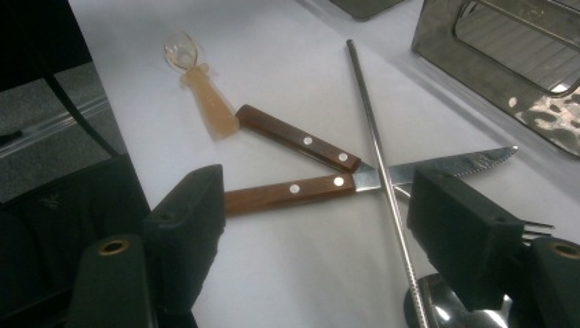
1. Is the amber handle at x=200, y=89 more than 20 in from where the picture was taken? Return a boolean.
false
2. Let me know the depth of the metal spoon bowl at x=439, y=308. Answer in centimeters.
14.7
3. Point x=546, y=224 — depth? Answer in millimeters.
170
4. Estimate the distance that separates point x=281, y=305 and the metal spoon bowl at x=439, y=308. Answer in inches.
3.1
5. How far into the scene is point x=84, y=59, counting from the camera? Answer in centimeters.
119.1
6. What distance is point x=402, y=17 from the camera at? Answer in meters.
0.287
